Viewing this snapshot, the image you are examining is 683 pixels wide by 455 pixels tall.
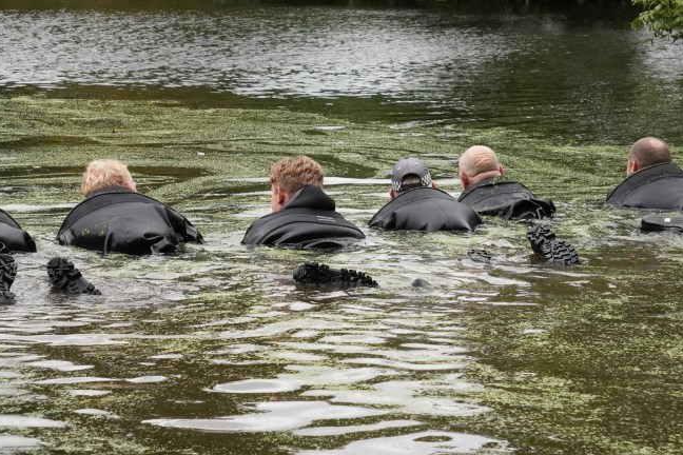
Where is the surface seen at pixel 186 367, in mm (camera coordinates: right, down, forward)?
(-705, 633, 11903)

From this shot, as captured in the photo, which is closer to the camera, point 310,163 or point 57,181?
point 310,163

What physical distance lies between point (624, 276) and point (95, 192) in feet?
14.2

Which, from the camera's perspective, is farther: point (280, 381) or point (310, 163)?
point (310, 163)

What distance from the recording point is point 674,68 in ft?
148

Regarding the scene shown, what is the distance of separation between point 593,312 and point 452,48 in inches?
1396

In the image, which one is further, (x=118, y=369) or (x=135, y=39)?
(x=135, y=39)

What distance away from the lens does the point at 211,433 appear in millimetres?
9948

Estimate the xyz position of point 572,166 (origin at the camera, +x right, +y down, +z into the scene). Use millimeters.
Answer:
(2419, -634, 27435)

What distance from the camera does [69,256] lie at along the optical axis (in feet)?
60.5

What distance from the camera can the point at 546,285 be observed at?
16301mm

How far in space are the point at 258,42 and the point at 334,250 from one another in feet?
106

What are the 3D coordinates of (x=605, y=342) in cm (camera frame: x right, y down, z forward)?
(132, 58, 1307)

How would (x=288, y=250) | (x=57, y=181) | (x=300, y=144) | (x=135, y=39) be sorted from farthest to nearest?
(x=135, y=39), (x=300, y=144), (x=57, y=181), (x=288, y=250)

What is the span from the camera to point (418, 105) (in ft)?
119

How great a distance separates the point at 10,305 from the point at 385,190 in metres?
10.2

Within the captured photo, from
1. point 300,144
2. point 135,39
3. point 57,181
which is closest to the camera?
point 57,181

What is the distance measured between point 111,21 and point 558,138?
1077 inches

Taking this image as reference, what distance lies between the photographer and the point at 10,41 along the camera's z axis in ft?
162

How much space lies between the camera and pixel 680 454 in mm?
9573

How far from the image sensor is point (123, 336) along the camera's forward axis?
13.2 meters

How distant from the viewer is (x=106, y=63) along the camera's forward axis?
44202 mm

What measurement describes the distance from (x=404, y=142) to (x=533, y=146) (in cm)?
149
